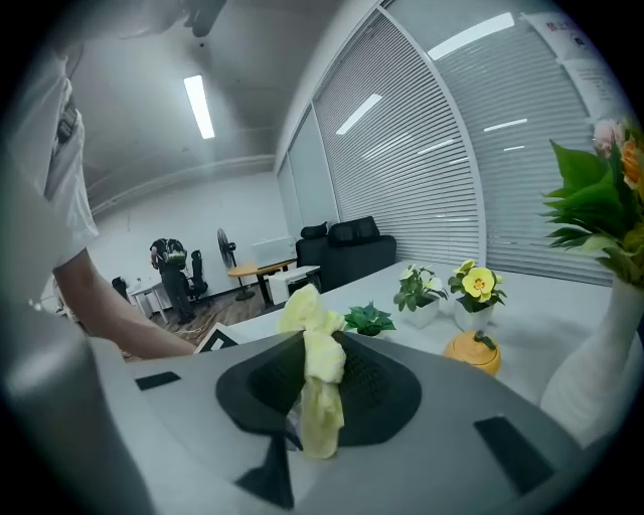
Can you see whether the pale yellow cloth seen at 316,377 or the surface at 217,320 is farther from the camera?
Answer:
the surface at 217,320
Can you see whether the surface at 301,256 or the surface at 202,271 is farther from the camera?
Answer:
the surface at 202,271
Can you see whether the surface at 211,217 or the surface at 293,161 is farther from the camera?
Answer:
the surface at 211,217
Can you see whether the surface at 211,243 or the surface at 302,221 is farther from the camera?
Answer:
the surface at 211,243
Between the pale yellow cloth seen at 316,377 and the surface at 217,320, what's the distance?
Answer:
265 centimeters
